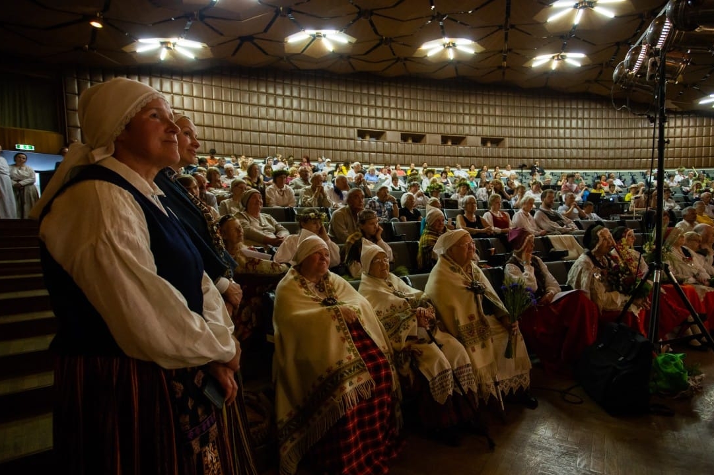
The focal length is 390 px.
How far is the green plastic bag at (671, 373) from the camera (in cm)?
273.2
